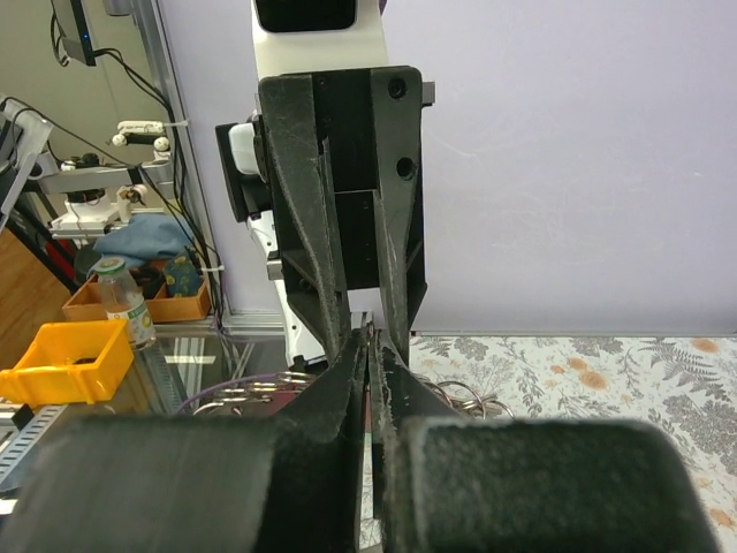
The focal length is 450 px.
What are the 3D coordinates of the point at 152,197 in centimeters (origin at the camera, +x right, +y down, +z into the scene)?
(-61.7, -23.6, 125.6)

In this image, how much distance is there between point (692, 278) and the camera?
2.656ft

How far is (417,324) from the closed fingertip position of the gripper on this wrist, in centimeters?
75.6

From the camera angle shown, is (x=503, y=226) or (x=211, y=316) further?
(x=211, y=316)

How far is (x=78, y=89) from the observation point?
6.976 feet

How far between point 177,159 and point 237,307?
30.4 cm

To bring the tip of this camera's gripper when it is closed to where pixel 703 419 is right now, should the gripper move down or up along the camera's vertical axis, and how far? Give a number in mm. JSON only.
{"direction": "down", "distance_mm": 178}

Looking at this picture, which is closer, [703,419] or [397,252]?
[397,252]

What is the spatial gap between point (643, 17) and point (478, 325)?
0.551 metres

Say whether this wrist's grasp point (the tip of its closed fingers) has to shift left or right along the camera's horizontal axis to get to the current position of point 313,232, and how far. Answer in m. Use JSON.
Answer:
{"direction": "left", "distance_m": 0.022}

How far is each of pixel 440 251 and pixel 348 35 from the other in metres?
0.641

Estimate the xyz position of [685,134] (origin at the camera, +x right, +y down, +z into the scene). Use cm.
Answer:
(48.4, -22.8, 68.8)

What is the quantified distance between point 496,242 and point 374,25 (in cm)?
64.8

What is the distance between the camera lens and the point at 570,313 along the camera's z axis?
2.831 feet

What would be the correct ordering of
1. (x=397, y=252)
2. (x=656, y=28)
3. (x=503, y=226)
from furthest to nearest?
(x=503, y=226)
(x=656, y=28)
(x=397, y=252)

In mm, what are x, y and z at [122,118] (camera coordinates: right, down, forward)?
(-1221, -799, 2180)

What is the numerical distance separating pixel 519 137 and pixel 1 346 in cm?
211.1

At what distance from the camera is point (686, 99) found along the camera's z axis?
66.3cm

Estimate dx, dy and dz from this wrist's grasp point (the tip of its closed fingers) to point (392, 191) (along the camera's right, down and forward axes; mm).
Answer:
(8, -54, 29)

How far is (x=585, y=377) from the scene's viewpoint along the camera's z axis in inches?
28.16

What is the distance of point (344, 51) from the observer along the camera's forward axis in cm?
18.8

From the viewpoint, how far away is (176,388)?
0.725m

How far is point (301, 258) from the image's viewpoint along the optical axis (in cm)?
20.5

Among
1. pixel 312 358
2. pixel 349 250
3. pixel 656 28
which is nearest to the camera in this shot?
pixel 349 250

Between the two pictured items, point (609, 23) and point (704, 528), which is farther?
point (609, 23)

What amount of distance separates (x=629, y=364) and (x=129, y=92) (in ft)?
7.628

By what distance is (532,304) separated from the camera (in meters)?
0.857
